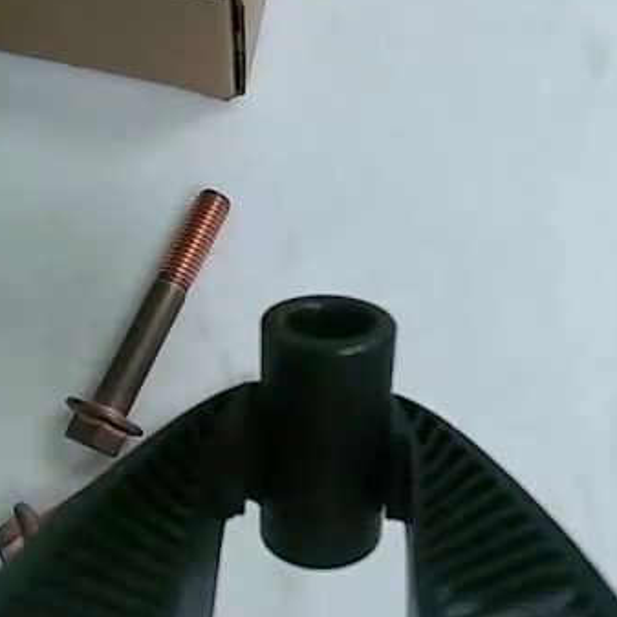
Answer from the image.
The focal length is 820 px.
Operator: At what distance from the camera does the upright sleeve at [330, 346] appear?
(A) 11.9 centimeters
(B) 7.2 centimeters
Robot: (A)
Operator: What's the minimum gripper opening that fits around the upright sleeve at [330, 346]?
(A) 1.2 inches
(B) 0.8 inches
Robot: (B)
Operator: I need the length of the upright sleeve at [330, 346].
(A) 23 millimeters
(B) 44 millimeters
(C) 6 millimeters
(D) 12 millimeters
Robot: (B)
